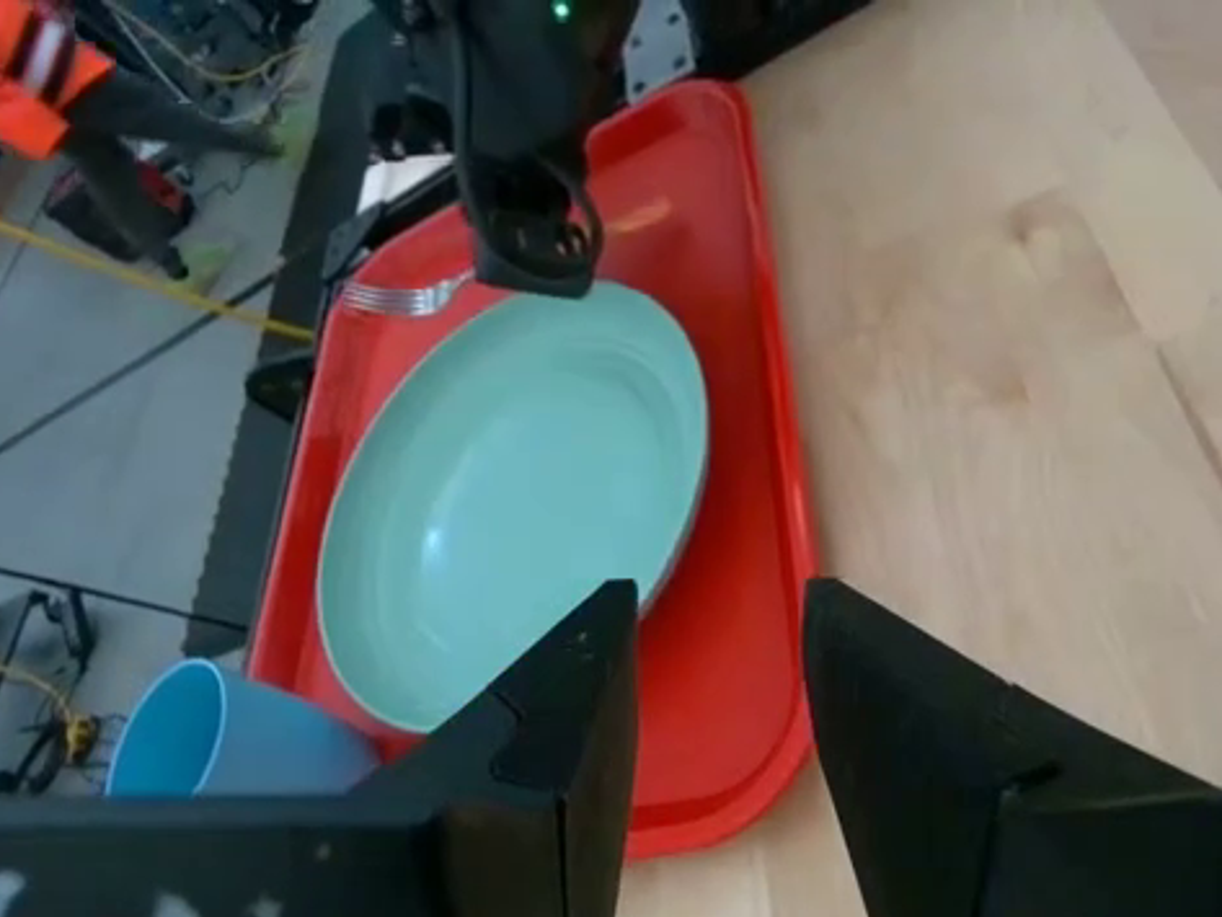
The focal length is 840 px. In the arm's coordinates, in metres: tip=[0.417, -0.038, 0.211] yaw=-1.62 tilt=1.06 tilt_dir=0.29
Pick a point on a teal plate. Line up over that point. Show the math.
Teal plate: pixel (517, 492)
Spot straight below the gripper: (1052, 871)
Error right in the image ≈ -0.222 m
Error up in the image ≈ 0.209 m
Image right, in the arm's axes = (cos(yaw), sin(yaw)) = (cos(-1.62), sin(-1.62)) = (-0.049, -0.999)
Image up, in the arm's axes = (-sin(yaw), cos(yaw)) = (0.999, -0.049)
Move = error right * image right + error up * image up = -0.222 * (-0.049, -0.999) + 0.209 * (0.999, -0.049) = (0.220, 0.212) m
Goal = tip + move = (0.417, -0.038) + (0.220, 0.212) = (0.637, 0.174) m
Length of the move = sqrt(0.220^2 + 0.212^2) = 0.306 m
Lined up already (within 0.02 m)? 0.306 >= 0.02, so no
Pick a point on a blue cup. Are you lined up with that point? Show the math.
Blue cup: pixel (226, 737)
Spot straight below the gripper: (1052, 871)
Error right in the image ≈ -0.285 m
Error up in the image ≈ 0.061 m
Image right, in the arm's axes = (cos(yaw), sin(yaw)) = (cos(-1.62), sin(-1.62)) = (-0.049, -0.999)
Image up, in the arm's axes = (-sin(yaw), cos(yaw)) = (0.999, -0.049)
Move = error right * image right + error up * image up = -0.285 * (-0.049, -0.999) + 0.061 * (0.999, -0.049) = (0.075, 0.282) m
Goal = tip + move = (0.417, -0.038) + (0.075, 0.282) = (0.492, 0.244) m
Length of the move = sqrt(0.075^2 + 0.282^2) = 0.292 m
Lined up (within 0.02 m)? 0.292 >= 0.02, so no
